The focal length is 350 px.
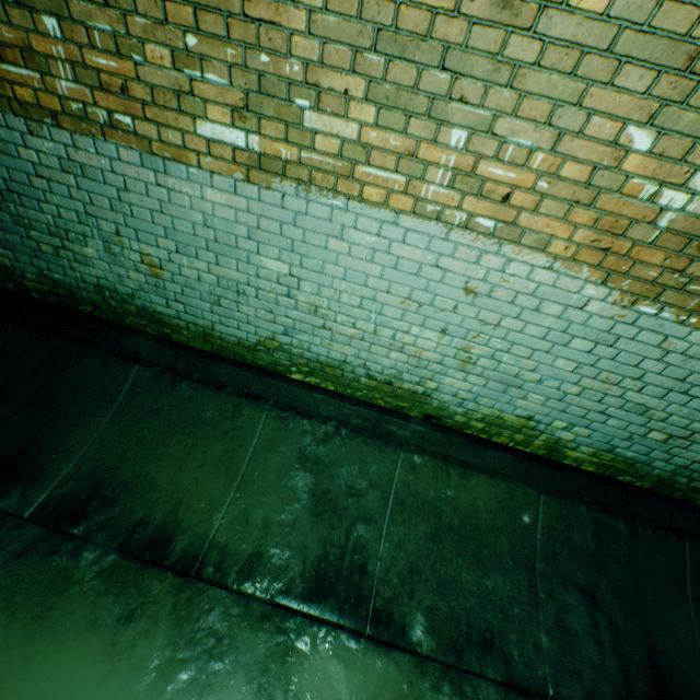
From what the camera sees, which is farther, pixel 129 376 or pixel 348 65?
pixel 129 376

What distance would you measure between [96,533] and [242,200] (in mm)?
2510

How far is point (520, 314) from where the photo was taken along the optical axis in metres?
2.27

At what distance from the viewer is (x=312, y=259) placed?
93.2 inches

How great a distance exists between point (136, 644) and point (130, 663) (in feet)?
0.29

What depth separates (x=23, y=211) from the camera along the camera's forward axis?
267 cm

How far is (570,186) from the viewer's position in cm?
176

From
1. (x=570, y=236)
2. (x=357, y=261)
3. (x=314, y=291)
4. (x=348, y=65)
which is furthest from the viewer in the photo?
(x=314, y=291)

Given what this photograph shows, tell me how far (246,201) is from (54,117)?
127 centimetres

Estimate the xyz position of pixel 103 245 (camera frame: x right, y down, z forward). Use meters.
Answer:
(-1.90, -0.81, 2.70)

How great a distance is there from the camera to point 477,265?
2.13m

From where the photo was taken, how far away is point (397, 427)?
3.07 meters

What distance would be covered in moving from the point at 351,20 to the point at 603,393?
269cm

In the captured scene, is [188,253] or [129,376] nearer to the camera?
[188,253]

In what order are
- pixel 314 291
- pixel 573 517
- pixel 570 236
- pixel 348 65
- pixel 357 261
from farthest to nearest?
pixel 573 517 > pixel 314 291 > pixel 357 261 > pixel 570 236 > pixel 348 65

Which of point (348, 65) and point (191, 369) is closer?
point (348, 65)

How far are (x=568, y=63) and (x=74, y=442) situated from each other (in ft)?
13.0

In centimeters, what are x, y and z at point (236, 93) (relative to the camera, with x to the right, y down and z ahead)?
(-59, -134, 183)

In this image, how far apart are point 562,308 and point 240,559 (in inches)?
109

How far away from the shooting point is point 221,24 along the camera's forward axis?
1.65 m

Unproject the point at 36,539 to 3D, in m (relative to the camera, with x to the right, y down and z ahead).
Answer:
(-2.22, 1.34, 2.48)

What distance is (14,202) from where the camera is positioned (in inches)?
104

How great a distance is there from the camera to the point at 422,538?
2820mm
